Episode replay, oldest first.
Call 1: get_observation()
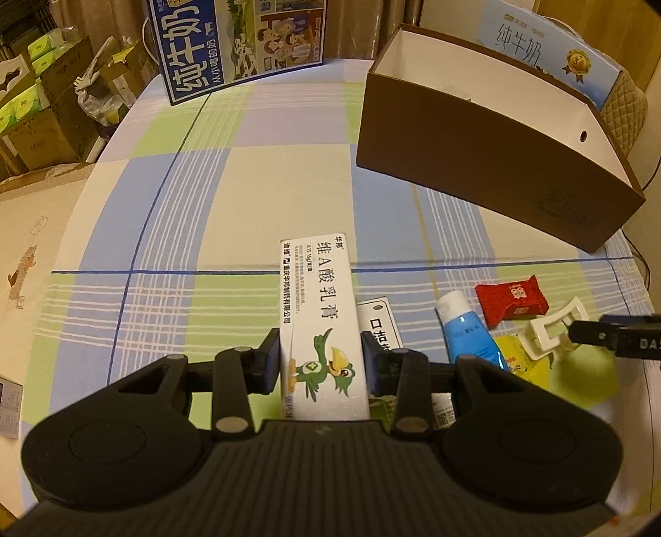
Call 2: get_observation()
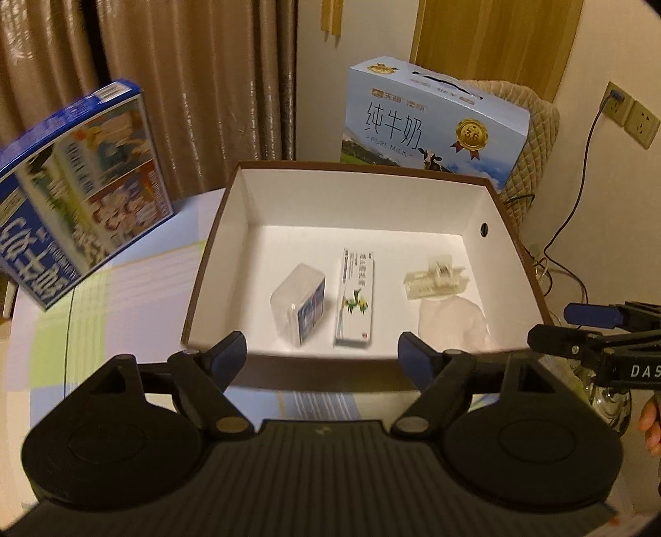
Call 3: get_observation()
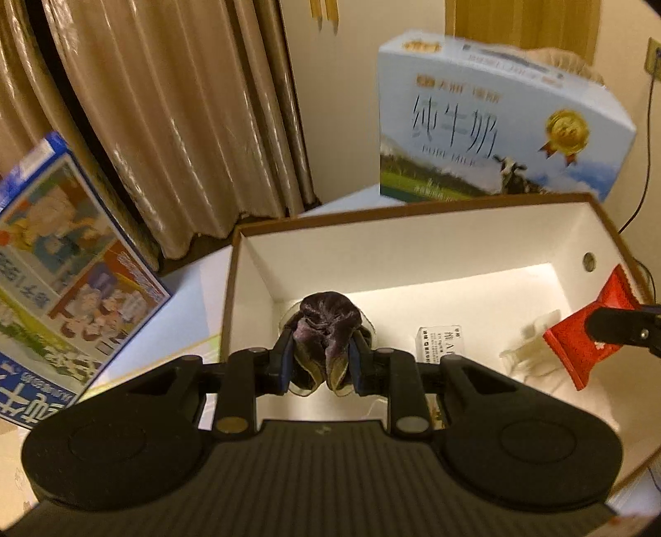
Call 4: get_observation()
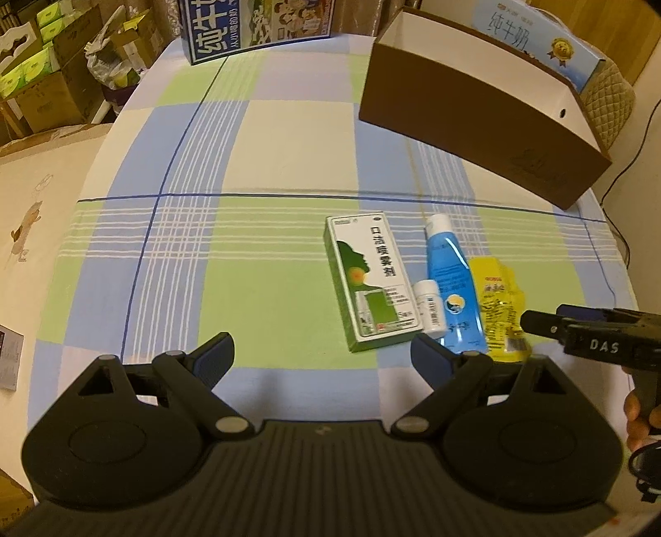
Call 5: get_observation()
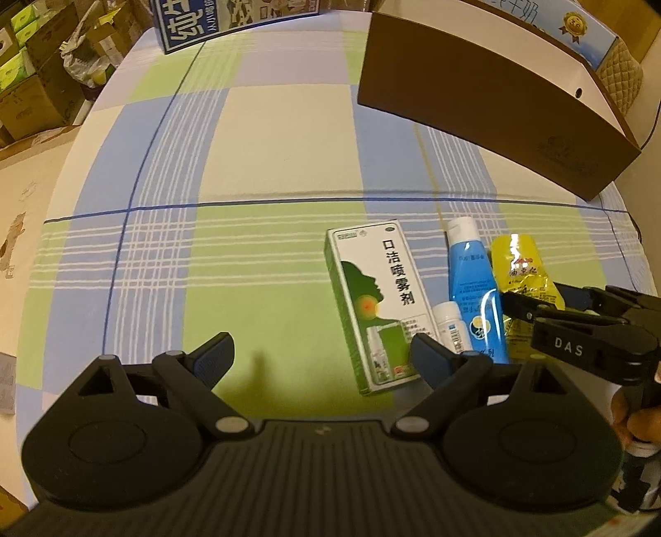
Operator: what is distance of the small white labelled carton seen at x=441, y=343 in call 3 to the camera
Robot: approximately 250 millimeters
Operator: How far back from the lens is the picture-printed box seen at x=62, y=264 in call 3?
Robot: approximately 204 millimeters
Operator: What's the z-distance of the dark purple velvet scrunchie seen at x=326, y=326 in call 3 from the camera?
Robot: approximately 140 millimeters
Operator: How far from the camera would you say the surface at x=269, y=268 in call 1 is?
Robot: approximately 271 millimeters
